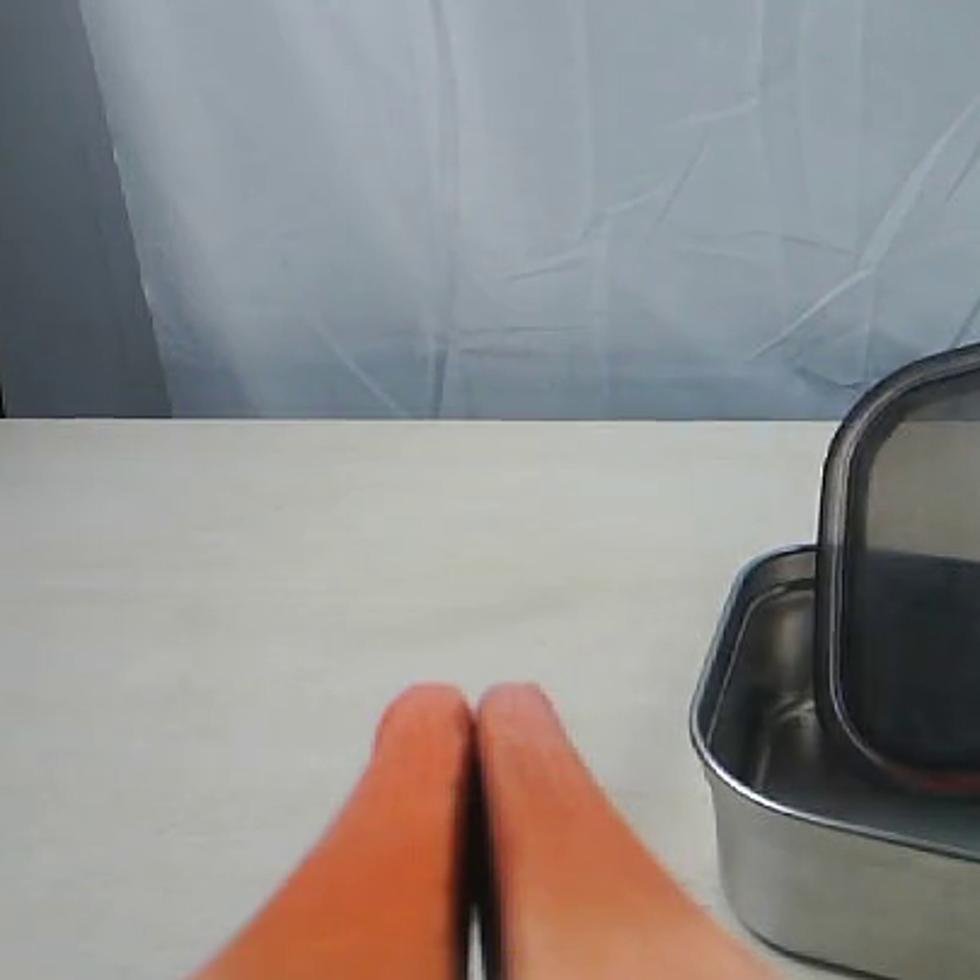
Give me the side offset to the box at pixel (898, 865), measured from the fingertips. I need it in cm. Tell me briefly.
About 11.7 cm right, I think.
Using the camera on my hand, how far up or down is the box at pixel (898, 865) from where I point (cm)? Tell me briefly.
Offset is 14.2 cm down.
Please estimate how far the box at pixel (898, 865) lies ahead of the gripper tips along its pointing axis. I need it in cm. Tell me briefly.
16.3 cm from the fingertips.
